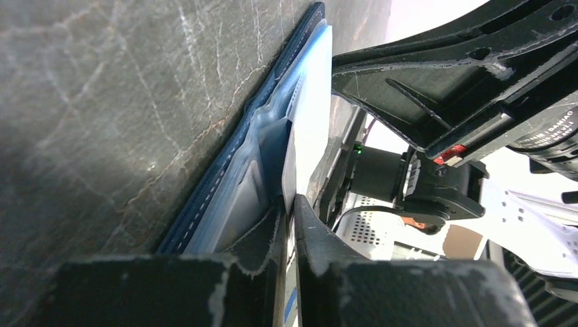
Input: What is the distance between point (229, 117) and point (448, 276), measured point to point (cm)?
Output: They're about 8 cm apart.
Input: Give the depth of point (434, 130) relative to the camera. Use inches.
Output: Maybe 7 in.
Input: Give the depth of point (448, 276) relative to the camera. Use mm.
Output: The camera is 32 mm from point (448, 276).
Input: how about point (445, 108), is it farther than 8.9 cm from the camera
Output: Yep
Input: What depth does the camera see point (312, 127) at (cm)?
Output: The depth is 16 cm.
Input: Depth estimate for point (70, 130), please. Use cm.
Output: Roughly 5 cm from the viewpoint.
